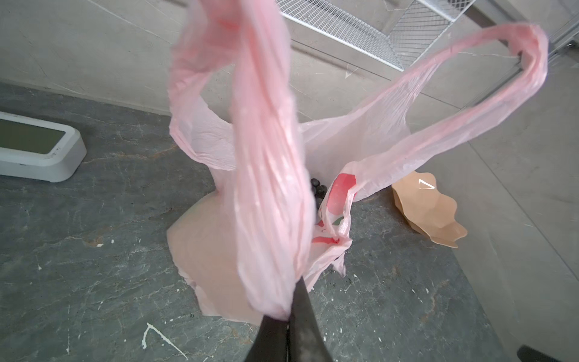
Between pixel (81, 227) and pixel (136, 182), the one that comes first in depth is pixel (81, 227).
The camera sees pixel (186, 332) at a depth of 28.0cm.
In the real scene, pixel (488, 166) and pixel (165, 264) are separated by 84.6cm, point to point.
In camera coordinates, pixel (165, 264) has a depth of 31.2cm.
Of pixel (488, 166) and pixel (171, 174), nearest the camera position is pixel (171, 174).
